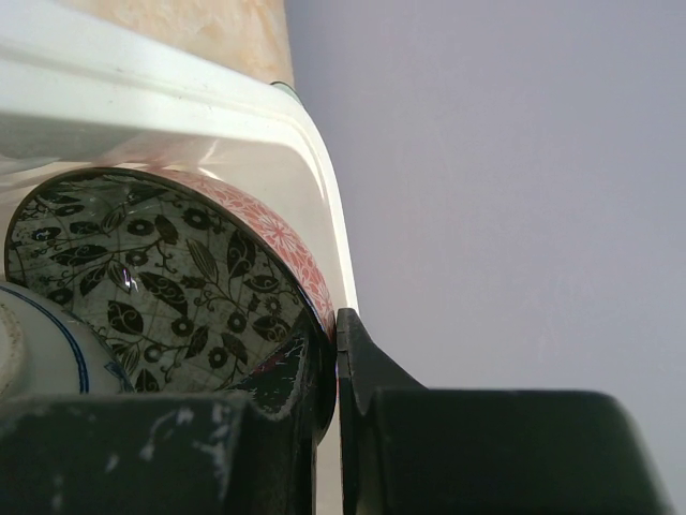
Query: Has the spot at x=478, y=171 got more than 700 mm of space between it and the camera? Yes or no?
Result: No.
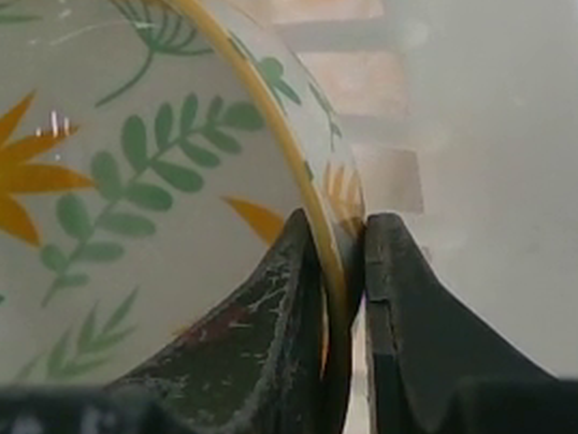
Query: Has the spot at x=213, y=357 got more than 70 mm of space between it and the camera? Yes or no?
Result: Yes.
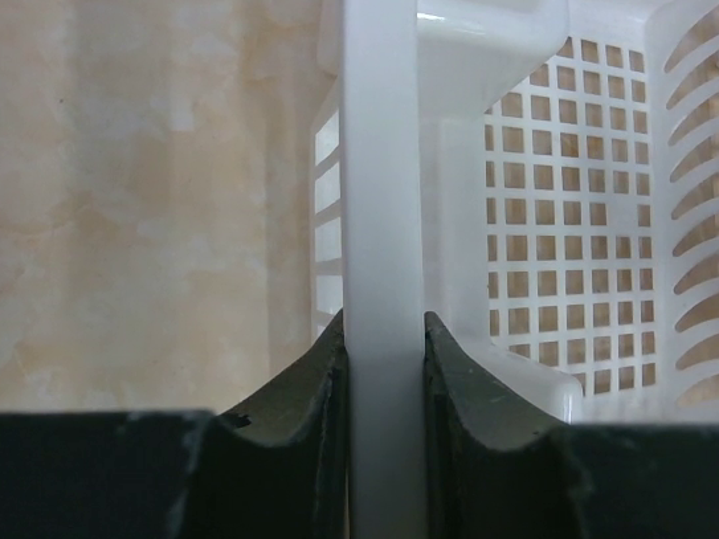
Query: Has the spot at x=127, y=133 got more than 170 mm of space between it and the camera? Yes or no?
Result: Yes.
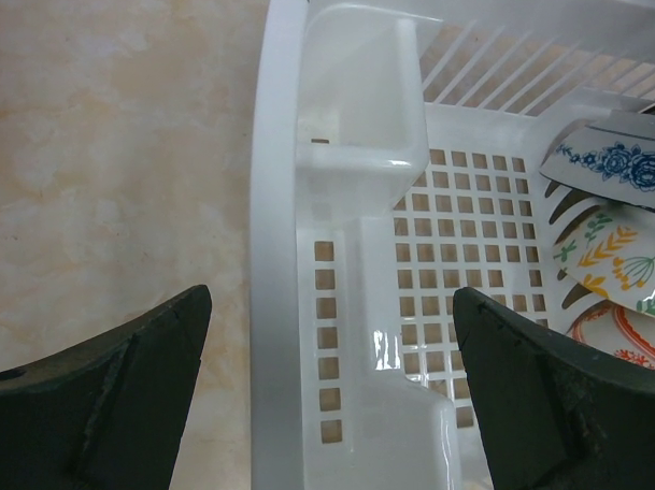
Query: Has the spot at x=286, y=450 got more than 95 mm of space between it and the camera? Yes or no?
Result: Yes.
